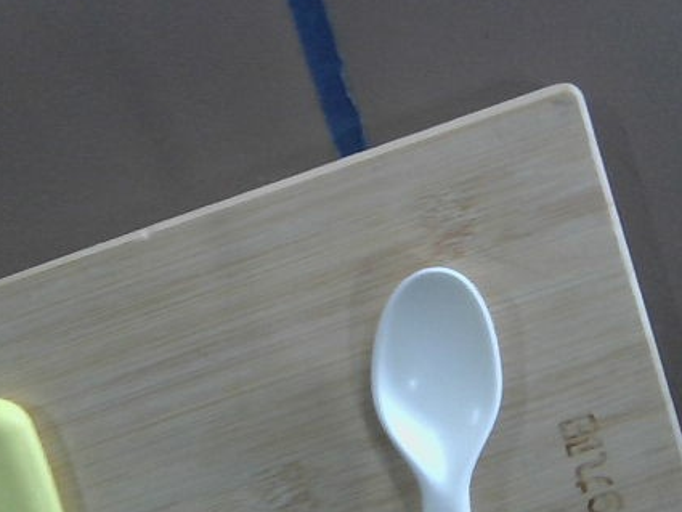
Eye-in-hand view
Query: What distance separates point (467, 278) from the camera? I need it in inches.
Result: 7.8 in from the camera.
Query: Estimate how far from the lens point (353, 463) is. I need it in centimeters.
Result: The camera is 20.3 cm from point (353, 463).
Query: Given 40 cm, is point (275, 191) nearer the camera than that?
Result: Yep.
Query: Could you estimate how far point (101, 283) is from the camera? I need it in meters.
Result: 0.197 m, roughly.
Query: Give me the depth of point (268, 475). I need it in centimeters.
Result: Roughly 20.2 cm from the viewpoint.
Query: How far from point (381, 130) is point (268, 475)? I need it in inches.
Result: It comes to 3.9 in.
